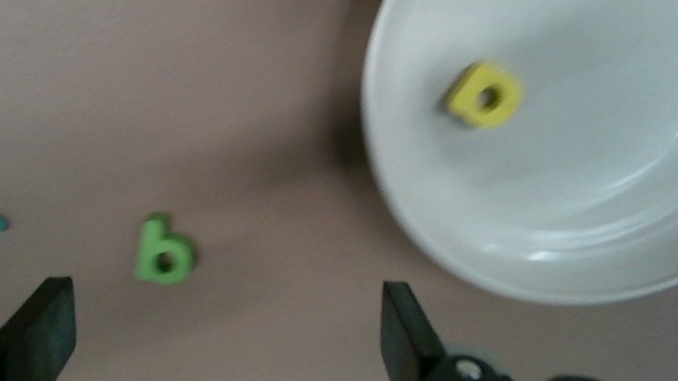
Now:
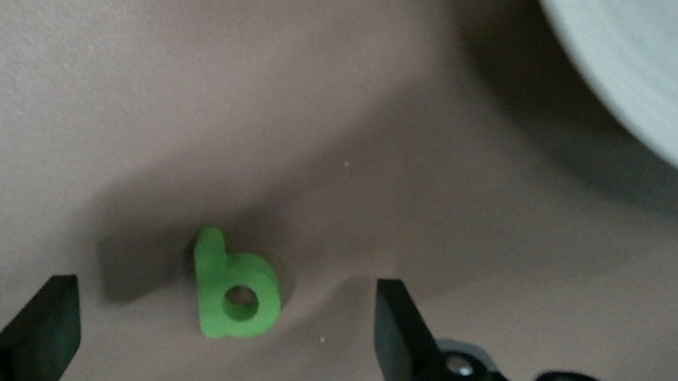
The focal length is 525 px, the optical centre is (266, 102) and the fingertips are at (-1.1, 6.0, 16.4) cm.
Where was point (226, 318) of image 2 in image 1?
[152, 270]
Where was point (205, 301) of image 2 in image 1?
[141, 258]
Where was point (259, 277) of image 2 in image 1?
[180, 250]
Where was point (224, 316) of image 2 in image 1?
[151, 269]
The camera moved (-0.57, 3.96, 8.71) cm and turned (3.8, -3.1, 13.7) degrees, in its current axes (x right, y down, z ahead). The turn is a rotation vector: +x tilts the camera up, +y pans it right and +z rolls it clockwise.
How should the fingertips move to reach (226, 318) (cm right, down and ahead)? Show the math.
Match in image 1: (152, 270)
Lens distortion: small
Corrected for the turn = (152, 270) rotated by (-3.8, 3.1, -13.7) degrees = (226, 327)
Shift in y = 327 - 318 = 9 px, too small to triangulate
Depth by eye ≈ 15.3 cm
Right of the camera = (x - centre x) · depth / focal length = (226 - 266) · 15.3 / 525 = -1.2 cm
Down from the camera = (y - centre y) · depth / focal length = (318 - 102) · 15.3 / 525 = 6.3 cm
Offset = (right, down, depth) - fingertips = (-1.2, 6.3, 15.3) - (-1.1, 6.0, 16.4) = (-0.1, 0.3, -1.1) cm
Is that point where the fingertips would close? yes
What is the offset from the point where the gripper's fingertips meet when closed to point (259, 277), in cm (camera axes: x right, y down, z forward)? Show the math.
Match in image 1: (180, 250)
Lens distortion: small
Corrected for the turn = (180, 250) rotated by (-3.8, 3.1, -13.7) degrees = (249, 300)
Shift in y = 300 - 277 = 23 px
Pixels from centre = 300 - 102 = 198 px
Depth = (focal length · move down - pixels from centre · move ahead) / shift = (525 · 3.96 - 198 · 8.71) / 23 = (2079 - 1724.58) / 23 = 354.42 / 23 = 15.4 cm
Right of the camera = (x - centre x) · depth / focal length = (259 - 266) · 15.4 / 525 = -0.2 cm
Down from the camera = (y - centre y) · depth / focal length = (277 - 102) · 15.4 / 525 = 5.1 cm
Offset = (right, down, depth) - fingertips = (-0.2, 5.1, 15.4) - (-1.1, 6.0, 16.4) = (0.9, -0.9, -1.0) cm
Is that point where the fingertips would close? yes
